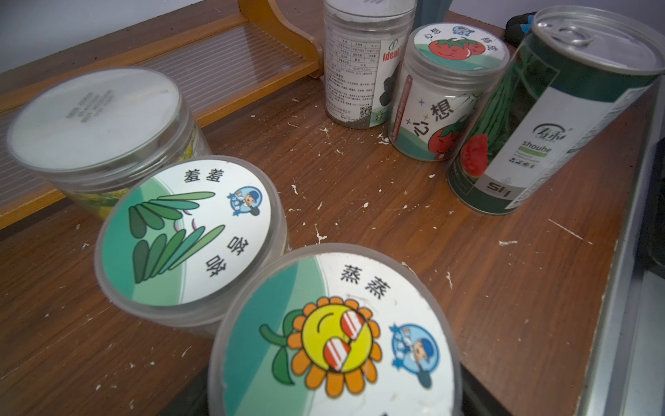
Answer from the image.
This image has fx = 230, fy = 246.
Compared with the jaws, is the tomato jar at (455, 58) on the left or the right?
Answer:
right
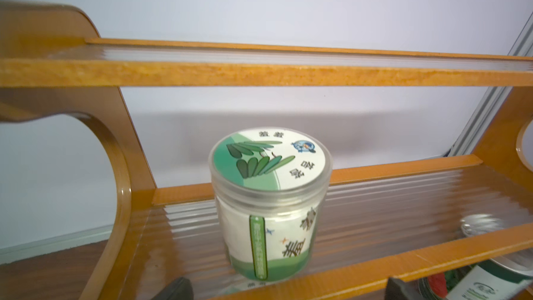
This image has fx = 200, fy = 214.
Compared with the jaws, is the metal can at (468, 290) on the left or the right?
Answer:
right
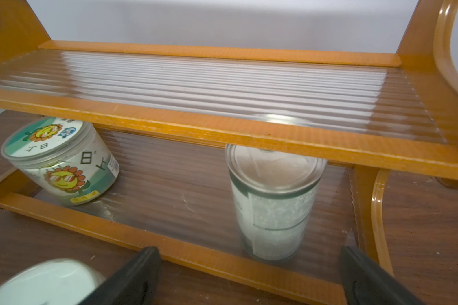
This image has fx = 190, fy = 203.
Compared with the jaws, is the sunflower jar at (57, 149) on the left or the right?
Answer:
left
